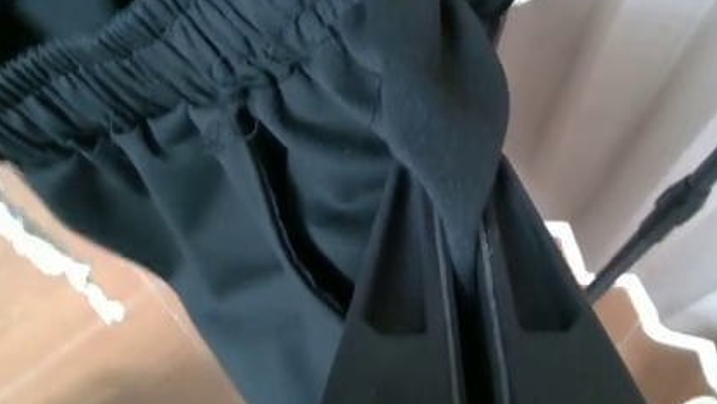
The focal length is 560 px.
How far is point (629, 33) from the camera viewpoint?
0.882 m

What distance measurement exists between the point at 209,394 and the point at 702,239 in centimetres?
104.2

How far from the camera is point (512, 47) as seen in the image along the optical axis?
1.044 m

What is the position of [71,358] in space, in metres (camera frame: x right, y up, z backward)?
(-0.571, -0.312, -1.171)

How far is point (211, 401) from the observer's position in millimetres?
1140

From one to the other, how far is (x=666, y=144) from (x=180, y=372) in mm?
1041

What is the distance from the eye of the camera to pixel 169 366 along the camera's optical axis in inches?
45.95

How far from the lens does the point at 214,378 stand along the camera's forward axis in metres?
1.164

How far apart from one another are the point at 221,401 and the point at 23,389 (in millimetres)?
380

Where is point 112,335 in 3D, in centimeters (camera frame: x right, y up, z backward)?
(-50.0, -27.3, -119.3)

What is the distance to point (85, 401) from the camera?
3.710 feet

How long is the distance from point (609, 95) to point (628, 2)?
0.687ft

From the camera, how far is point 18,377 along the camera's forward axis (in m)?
1.151

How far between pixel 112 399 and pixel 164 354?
12.0 centimetres

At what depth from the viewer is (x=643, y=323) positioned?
1216 millimetres

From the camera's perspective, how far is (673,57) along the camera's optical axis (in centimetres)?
84.0

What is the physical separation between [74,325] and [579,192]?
1.145 m

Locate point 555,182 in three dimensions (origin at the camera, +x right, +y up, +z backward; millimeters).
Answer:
(488, 49, -1324)
